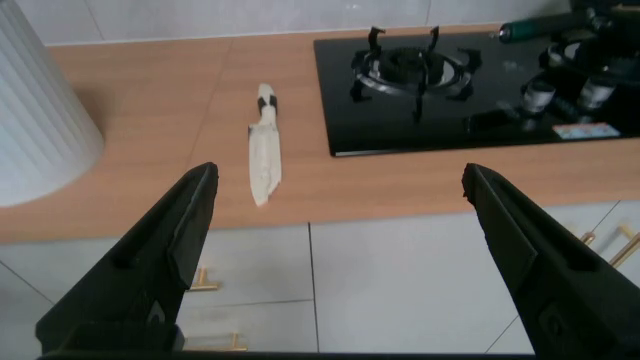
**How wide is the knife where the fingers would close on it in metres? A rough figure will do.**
0.04 m

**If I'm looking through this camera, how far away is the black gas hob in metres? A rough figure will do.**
0.49 m

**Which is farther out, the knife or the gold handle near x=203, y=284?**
The gold handle

